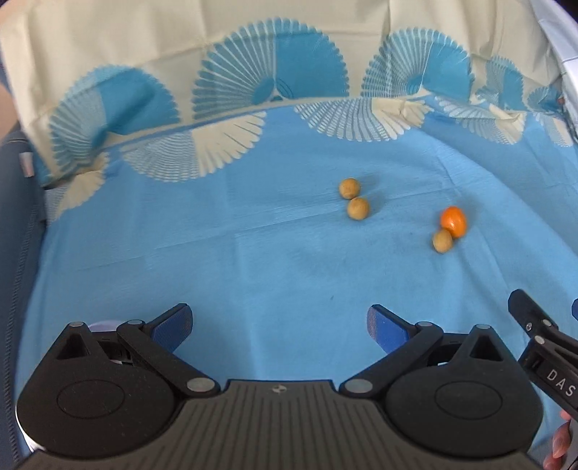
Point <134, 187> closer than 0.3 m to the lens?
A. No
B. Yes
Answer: A
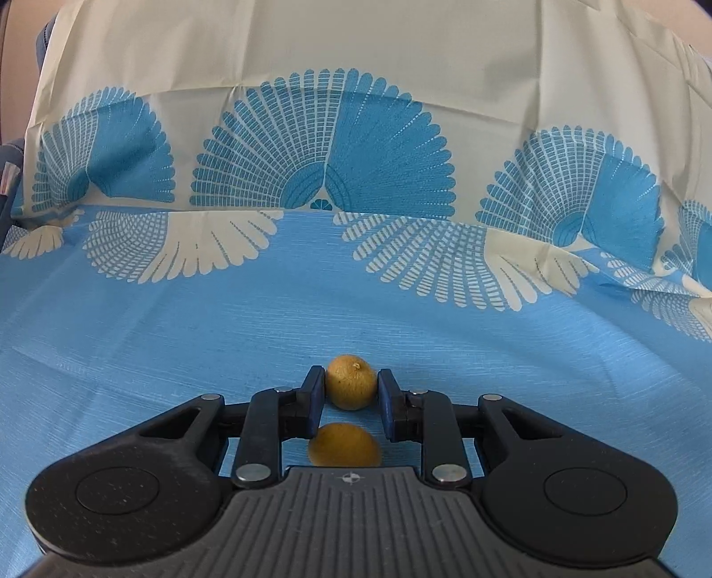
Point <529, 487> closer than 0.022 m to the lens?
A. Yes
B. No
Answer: B
